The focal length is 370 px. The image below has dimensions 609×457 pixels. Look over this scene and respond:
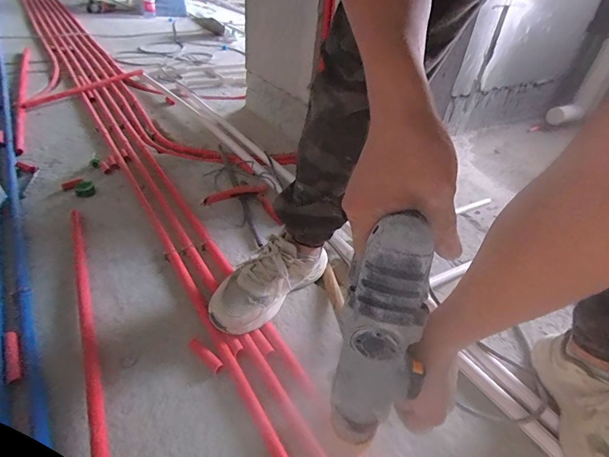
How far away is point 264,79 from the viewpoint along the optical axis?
4.473 ft

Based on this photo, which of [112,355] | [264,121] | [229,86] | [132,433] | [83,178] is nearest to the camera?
[132,433]

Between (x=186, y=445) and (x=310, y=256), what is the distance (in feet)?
1.158

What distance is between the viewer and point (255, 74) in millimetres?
1398

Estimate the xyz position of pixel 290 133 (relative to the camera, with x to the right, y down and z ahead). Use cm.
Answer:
(-5.1, -34.5, 134.8)

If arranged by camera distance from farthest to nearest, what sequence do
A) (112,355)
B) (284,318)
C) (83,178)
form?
(83,178) → (284,318) → (112,355)

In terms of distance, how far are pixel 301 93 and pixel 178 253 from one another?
0.737 m

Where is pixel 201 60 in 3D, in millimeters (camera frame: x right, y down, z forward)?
(-578, -945, 2074)

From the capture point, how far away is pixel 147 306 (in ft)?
2.288

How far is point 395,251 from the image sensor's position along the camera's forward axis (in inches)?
10.04

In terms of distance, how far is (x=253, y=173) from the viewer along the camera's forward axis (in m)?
1.107

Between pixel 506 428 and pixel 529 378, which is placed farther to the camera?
pixel 529 378

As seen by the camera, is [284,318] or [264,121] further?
[264,121]

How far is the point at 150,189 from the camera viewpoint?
1004 millimetres

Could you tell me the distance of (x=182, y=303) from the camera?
706 mm

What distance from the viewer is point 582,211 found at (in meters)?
0.256

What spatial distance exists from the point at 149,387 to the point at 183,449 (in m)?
0.116

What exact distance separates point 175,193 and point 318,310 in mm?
518

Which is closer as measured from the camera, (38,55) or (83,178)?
(83,178)

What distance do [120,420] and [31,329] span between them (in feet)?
0.814

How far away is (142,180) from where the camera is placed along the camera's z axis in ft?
3.395

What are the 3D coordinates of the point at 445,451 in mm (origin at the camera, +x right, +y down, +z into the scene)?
(202, 318, 535)

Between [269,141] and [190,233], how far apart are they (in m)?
0.607
